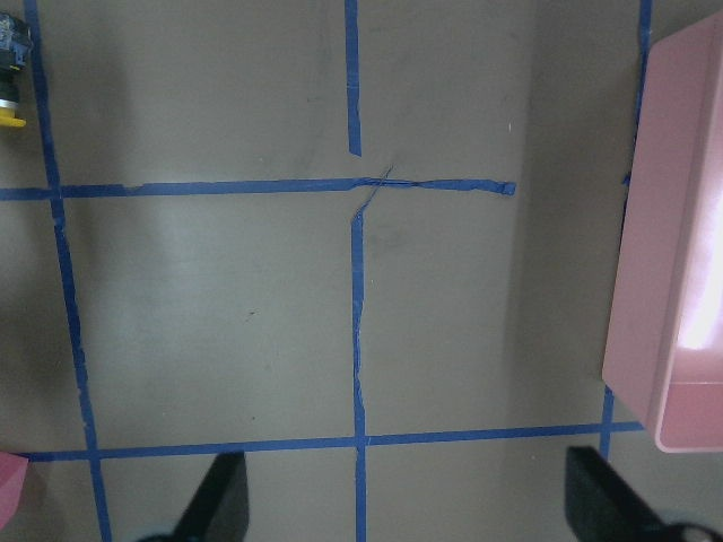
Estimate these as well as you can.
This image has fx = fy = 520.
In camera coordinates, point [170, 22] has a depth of 40.0 centimetres.
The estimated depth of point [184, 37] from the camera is 40.4 centimetres.
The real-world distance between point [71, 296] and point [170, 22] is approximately 23.8 centimetres.
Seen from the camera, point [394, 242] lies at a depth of 45.1 centimetres.
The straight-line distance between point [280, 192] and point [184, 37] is 13.8 centimetres.
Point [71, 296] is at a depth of 44.3 centimetres.
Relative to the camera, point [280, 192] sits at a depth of 43.5 centimetres.
